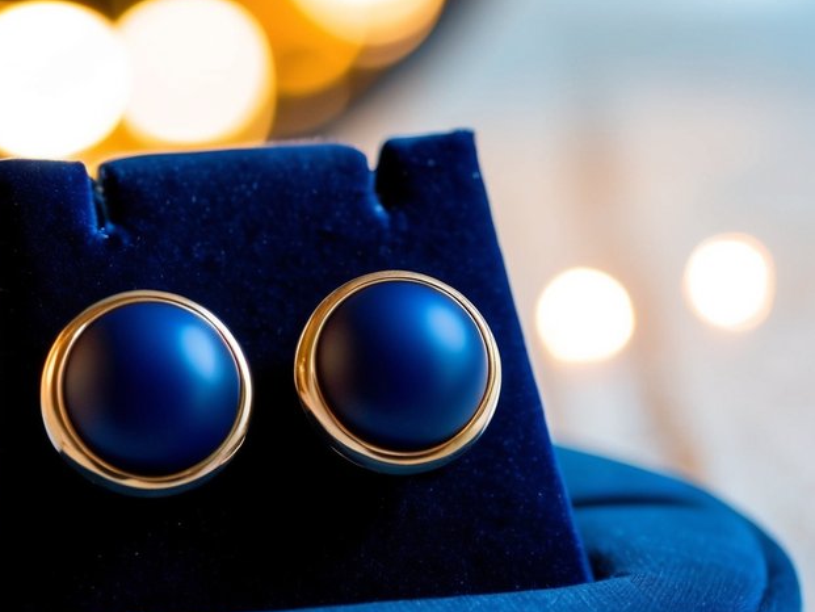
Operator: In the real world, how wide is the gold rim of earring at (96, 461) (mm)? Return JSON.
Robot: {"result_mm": 15}
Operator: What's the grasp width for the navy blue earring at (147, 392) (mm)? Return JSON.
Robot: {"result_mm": 15}
